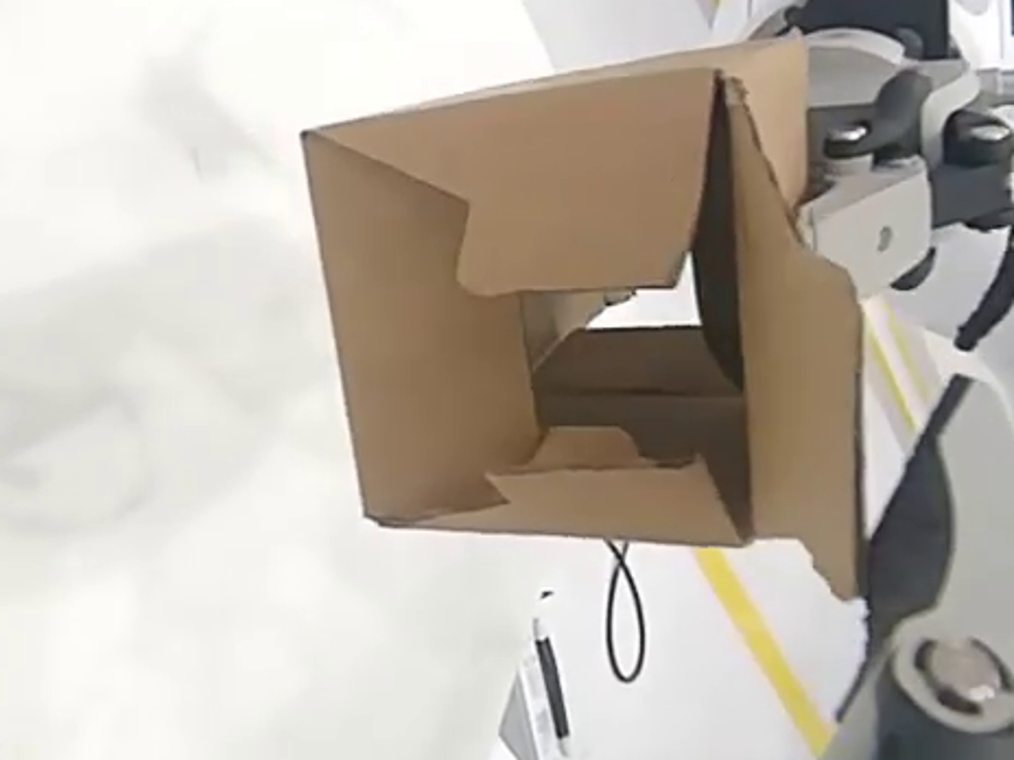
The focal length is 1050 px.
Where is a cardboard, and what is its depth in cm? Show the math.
Location: (488, 236)
Edge pixels: (556, 78), (633, 539)
Size in pixels = √((633 - 556)² + (539 - 78)²) = 467 px
Physical size ≈ 8.2 cm
Depth = focal length · physical size / size in pixels = 1050 · 8.2 / 467 = 18.4 cm
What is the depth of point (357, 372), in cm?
21.0
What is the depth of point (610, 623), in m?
1.789
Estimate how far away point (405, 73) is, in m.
0.566
